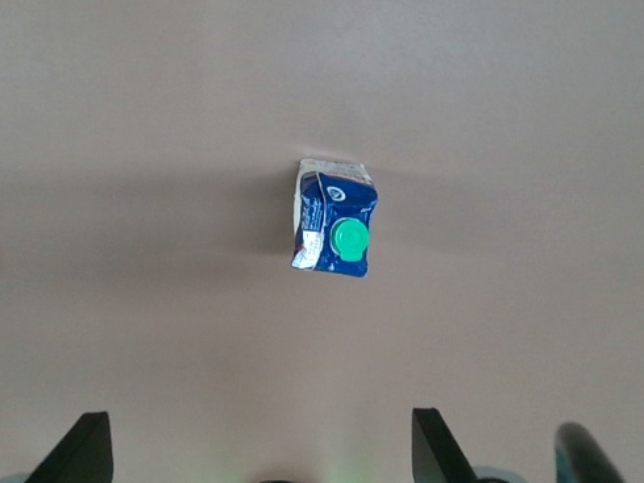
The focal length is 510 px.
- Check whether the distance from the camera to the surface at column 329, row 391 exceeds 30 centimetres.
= yes
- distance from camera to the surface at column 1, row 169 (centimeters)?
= 60
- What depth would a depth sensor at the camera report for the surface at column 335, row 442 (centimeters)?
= 72
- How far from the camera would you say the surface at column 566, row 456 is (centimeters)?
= 14
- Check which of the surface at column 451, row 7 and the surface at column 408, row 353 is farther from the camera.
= surface at column 408, row 353
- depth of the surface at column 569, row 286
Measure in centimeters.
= 66
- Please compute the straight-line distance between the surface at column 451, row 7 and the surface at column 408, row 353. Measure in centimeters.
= 42
